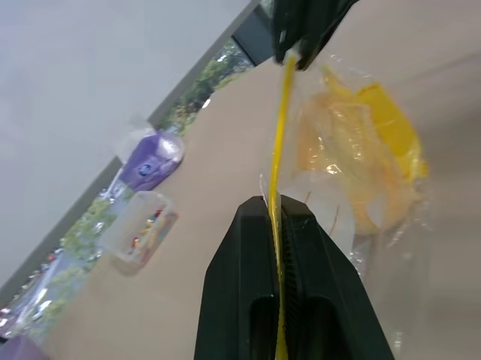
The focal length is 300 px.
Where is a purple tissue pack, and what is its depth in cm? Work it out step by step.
Position in the image: (158, 155)
Opposite edges: (134, 191), (172, 134)
Size in the image = √((172 - 134)² + (191 - 134)²) = 69 px
True size ≈ 13.6 cm
Depth = focal length × true size / size in the image = 300 × 13.6 / 69 = 59.1 cm
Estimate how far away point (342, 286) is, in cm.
6.1
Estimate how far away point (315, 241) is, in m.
0.069
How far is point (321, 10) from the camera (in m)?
0.097
